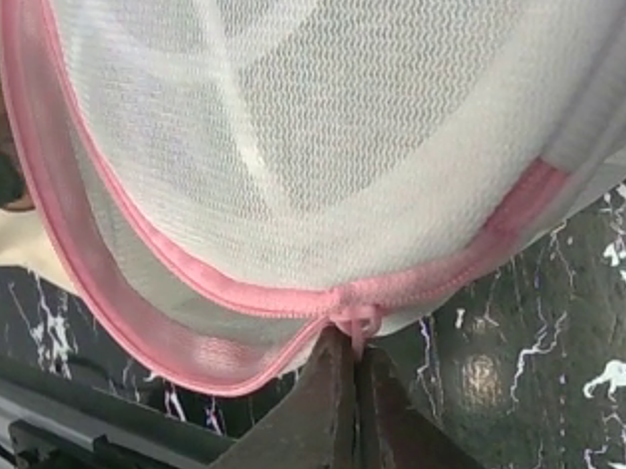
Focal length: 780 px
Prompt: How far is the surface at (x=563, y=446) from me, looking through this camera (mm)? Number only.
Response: 268

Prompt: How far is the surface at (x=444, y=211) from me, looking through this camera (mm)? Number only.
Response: 113

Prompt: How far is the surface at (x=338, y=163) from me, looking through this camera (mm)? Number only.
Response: 118

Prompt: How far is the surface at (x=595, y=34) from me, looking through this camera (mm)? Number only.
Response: 97

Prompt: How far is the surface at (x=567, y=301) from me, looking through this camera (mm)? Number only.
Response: 254

